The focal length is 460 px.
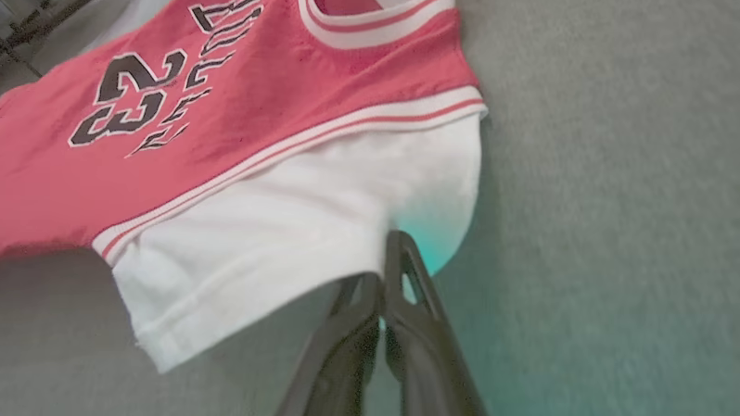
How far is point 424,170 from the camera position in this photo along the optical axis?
167 mm

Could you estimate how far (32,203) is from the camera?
0.819 feet

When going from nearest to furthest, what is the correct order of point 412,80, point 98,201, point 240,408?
point 240,408, point 412,80, point 98,201

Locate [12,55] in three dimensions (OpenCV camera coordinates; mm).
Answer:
(-1915, -820, 2422)

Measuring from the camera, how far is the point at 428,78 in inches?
7.94

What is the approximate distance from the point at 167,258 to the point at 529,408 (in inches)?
5.12

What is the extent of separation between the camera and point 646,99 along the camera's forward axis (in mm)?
169

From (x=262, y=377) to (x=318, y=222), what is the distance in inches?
2.65

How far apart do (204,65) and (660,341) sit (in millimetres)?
294

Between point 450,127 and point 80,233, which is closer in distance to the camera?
point 450,127

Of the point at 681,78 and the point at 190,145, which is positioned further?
the point at 190,145

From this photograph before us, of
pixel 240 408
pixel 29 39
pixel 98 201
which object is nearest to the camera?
pixel 240 408

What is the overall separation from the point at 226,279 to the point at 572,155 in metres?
0.13

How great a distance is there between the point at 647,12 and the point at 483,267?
13.7cm

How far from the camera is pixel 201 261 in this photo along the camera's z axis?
0.16 m

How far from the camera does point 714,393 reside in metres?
0.12

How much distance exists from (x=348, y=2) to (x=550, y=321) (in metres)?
0.20

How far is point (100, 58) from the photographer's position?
38.0 centimetres

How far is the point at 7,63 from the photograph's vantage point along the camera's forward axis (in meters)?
2.45

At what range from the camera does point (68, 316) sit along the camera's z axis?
0.749 ft

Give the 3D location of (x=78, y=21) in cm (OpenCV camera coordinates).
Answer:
(-152.0, -97.3, 237.1)

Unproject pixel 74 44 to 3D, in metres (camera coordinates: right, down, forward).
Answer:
(-1.380, -0.763, 2.128)
